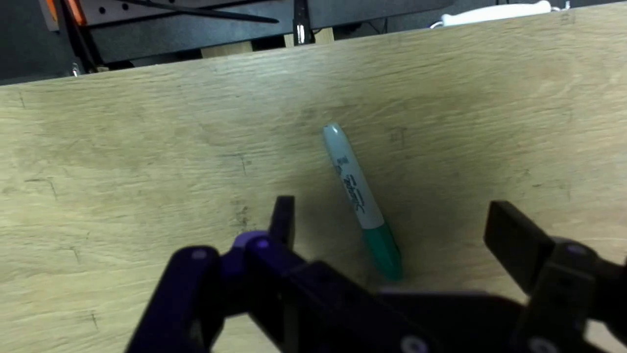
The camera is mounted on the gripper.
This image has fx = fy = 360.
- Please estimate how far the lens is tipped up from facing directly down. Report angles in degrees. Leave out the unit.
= 15
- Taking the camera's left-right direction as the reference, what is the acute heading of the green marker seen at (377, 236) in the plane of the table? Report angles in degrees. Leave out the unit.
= 64
